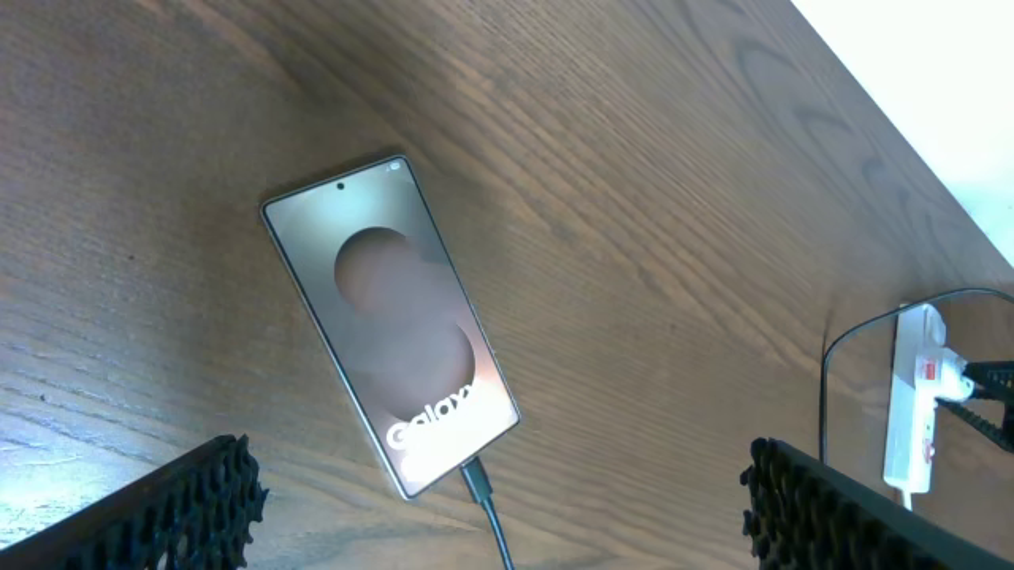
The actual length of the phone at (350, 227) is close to 16 cm.
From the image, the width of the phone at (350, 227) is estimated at 8 cm.
